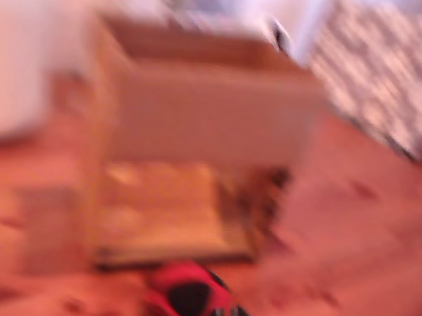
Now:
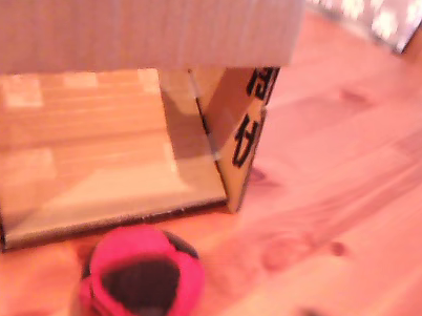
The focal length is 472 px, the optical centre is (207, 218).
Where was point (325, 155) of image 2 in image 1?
[332, 232]
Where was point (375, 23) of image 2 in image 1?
[393, 133]
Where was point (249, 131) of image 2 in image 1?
[267, 207]
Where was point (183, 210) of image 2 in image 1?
[220, 258]
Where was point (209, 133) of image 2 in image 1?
[242, 207]
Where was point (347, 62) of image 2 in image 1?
[364, 162]
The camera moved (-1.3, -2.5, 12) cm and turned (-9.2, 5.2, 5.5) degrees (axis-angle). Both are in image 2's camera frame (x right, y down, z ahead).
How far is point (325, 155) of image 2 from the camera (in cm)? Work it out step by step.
Same point in image 1: (332, 232)
Lens distortion: small
With the camera's turn undone = (332, 232) rotated by (9.2, -5.2, -5.5) degrees = (285, 146)
Shift in x = 285 - 325 = -40 px
Pixels from centre = 285 - 207 = 78 px
Depth = (focal length * move right - pixels from centre * move ahead) / shift = (472 * (-1.3) - 78 * 12) / (-40) = (-613.6 - 936) / (-40) = -1549.6 / (-40) = 38.7 cm
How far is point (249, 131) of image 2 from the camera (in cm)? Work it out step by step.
Same point in image 1: (267, 207)
Lens distortion: small
With the camera's turn undone = (267, 207) rotated by (9.2, -5.2, -5.5) degrees = (219, 127)
Shift in x = 219 - 249 = -30 px
Pixels from centre = 219 - 207 = 12 px
Depth = (focal length * move right - pixels from centre * move ahead) / shift = (472 * (-1.3) - 12 * 12) / (-30) = (-613.6 - 144) / (-30) = -757.6 / (-30) = 25.3 cm
